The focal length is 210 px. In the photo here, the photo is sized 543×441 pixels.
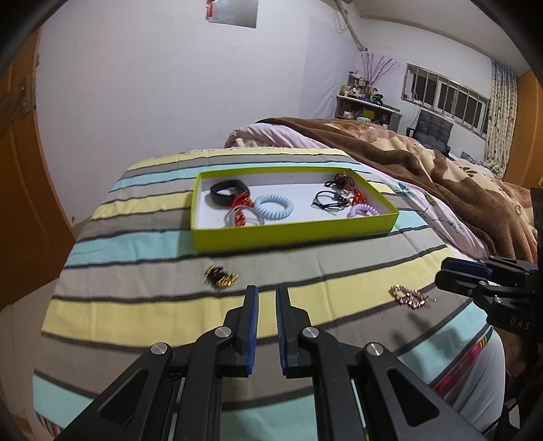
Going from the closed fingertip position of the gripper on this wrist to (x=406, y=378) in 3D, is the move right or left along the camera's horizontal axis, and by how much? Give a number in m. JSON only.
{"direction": "right", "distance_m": 0.047}

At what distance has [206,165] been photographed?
1.356 ft

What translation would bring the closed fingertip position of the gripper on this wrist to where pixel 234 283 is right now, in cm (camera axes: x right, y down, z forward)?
(-3.4, 1.1, 7.0)

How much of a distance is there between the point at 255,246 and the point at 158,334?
0.14 meters

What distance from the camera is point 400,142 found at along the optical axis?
735 millimetres

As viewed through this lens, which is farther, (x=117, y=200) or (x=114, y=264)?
(x=117, y=200)

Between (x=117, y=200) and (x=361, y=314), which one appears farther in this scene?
(x=117, y=200)

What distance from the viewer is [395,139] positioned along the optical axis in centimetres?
75.8

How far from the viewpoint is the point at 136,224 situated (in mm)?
254

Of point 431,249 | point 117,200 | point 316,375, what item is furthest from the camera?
point 117,200

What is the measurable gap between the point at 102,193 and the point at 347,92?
8.749 feet

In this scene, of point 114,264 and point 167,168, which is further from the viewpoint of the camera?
point 167,168

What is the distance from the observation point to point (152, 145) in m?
1.05

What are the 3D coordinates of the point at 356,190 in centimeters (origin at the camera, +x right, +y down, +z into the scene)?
(15.0, -8.1, 33.2)

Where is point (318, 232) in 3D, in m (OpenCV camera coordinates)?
(0.058, -0.006, 0.243)

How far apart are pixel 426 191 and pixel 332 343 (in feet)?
2.11

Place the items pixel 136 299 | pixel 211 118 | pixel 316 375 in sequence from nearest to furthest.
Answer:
1. pixel 316 375
2. pixel 136 299
3. pixel 211 118

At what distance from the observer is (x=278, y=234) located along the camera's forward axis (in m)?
0.23

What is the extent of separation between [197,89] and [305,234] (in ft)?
4.35

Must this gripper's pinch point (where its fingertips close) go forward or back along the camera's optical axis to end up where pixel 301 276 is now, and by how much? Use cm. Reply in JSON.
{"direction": "forward", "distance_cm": 8.2}

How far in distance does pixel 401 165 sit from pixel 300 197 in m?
0.61

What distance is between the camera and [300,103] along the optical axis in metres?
1.69

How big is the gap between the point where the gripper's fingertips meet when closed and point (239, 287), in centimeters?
7.4

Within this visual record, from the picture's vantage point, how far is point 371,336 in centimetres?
15.9

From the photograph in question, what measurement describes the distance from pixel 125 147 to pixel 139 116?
7.82 inches

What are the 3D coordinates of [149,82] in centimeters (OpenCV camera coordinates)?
(-68.4, -88.4, 80.0)

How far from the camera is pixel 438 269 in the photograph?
0.22m
